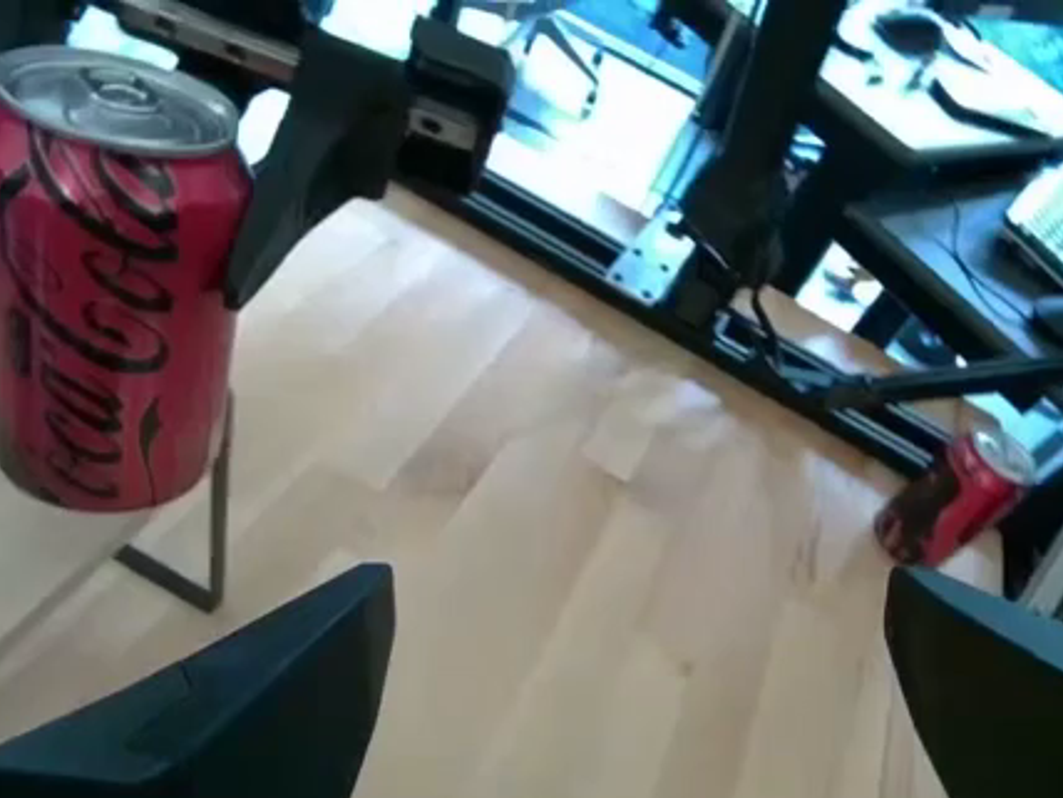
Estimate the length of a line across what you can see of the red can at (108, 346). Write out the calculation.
Physical size: about 12.3 cm
Endpoints: (108, 55), (108, 510)
Apparent size = 510 - 55 = 455 px
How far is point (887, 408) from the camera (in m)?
0.765
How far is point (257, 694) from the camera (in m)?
0.070
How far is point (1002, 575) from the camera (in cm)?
70.6
